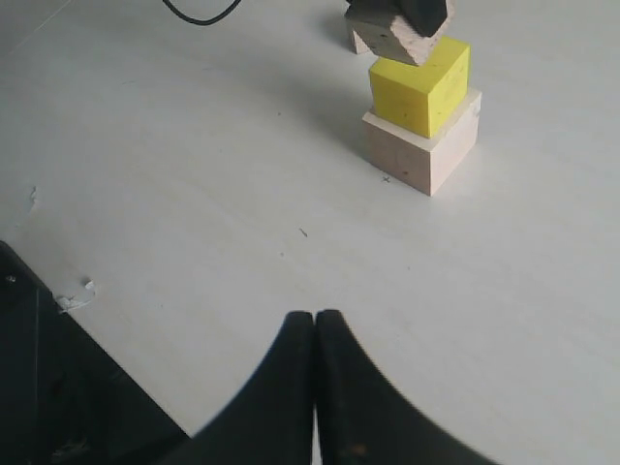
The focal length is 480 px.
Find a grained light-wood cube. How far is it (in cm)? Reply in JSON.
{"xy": [422, 162], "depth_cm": 44.8}
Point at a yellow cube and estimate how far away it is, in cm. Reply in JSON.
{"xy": [417, 97], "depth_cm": 39.4}
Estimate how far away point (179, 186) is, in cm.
57.6
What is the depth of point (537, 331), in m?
0.41
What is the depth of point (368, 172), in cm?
52.5
